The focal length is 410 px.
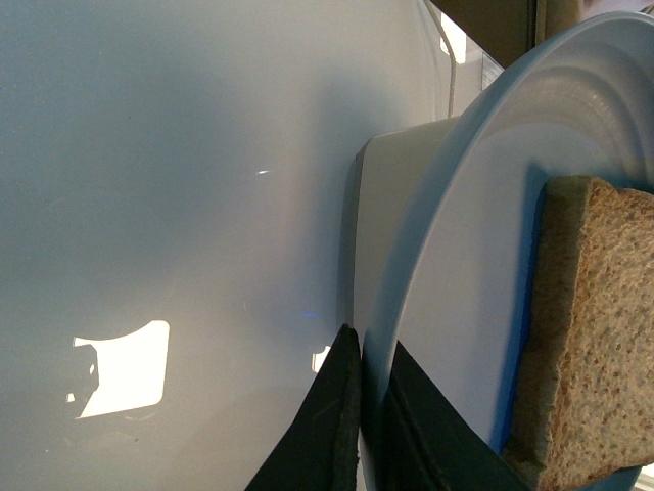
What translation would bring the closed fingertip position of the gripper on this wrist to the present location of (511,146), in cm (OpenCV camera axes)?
(5.2, -5.6, 3.1)

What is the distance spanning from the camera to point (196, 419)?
0.330 metres

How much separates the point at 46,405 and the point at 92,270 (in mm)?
90

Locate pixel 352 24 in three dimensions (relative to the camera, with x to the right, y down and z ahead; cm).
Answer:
(2.8, -25.0, 44.6)

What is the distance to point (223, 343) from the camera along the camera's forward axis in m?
0.348

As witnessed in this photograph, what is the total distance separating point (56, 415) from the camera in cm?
26.3

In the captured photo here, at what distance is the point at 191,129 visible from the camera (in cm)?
33.0

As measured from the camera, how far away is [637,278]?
0.506ft

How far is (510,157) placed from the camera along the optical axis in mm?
134

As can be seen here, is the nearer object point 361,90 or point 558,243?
point 558,243

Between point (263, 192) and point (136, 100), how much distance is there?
0.414 feet

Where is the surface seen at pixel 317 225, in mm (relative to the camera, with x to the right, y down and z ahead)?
(-9, -26, 419)

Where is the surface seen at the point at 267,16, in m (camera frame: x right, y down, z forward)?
(-0.056, -0.220, 0.380)

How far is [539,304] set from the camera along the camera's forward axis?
15.0 cm

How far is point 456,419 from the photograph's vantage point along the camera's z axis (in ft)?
0.228

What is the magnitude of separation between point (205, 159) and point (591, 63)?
0.279 meters

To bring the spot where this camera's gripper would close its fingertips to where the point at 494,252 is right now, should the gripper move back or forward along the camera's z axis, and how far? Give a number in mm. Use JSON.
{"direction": "forward", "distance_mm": 35}

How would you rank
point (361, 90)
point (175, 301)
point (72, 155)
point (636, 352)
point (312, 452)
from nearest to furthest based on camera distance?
1. point (312, 452)
2. point (636, 352)
3. point (72, 155)
4. point (175, 301)
5. point (361, 90)

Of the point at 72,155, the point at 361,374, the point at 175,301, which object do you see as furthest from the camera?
the point at 175,301

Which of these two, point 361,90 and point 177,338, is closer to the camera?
point 177,338

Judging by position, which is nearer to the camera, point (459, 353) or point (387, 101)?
point (459, 353)

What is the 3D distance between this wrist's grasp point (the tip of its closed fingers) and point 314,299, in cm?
31.6

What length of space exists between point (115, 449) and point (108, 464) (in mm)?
10

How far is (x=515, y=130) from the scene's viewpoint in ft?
0.434

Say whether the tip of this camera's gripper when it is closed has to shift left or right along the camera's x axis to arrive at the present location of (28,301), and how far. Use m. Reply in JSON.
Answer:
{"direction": "left", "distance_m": 0.196}

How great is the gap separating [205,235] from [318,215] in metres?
0.125

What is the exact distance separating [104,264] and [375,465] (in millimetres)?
262
